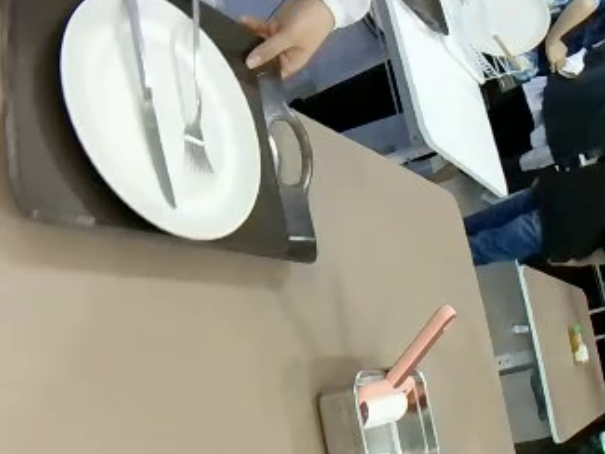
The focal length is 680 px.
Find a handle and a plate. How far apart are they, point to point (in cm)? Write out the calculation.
Handle: pixel (442, 319), depth ≈ 72.2 cm
Plate: pixel (99, 73), depth ≈ 52.3 cm
Offset in the image plane ≈ 37.5 cm
Depth offset = 72.2 - 52.3 = 19.9 cm
Total distance = √(offset in the image plane² + depth offset²) = √(37.5² + 19.9²) = 42.5 cm
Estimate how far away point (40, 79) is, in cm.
47.6
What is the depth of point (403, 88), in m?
1.374
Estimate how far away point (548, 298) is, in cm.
246.0
